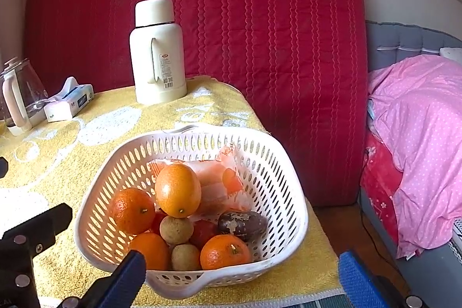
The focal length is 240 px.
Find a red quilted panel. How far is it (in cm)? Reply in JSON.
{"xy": [243, 26], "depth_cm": 87.7}
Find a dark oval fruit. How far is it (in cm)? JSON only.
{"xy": [243, 224], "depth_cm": 19.7}
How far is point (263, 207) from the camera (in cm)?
23.2
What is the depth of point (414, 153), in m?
0.795
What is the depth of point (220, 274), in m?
0.120
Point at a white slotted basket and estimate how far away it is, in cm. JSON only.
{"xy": [282, 179], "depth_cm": 20.6}
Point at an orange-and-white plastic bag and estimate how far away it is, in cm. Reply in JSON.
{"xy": [219, 179], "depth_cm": 21.8}
